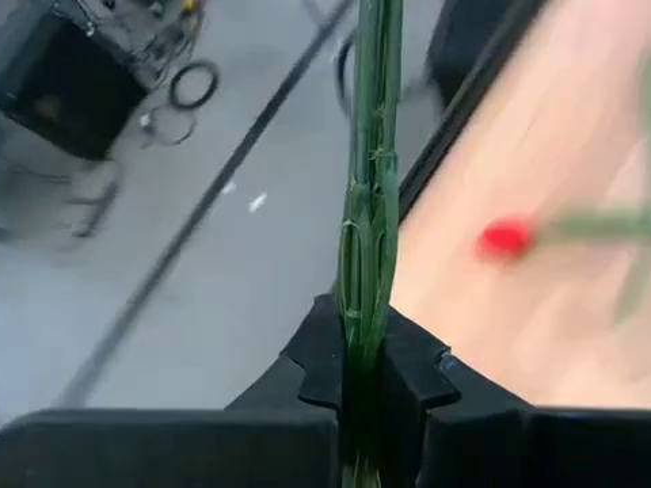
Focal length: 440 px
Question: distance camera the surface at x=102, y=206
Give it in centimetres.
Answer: 213.0

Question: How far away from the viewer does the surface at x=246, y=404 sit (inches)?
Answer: 2.3

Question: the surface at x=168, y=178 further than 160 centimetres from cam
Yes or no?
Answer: Yes.

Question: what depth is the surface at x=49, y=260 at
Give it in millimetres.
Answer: 2153

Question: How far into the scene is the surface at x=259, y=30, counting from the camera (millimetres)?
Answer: 2140

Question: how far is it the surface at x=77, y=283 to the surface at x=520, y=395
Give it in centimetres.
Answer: 208.7

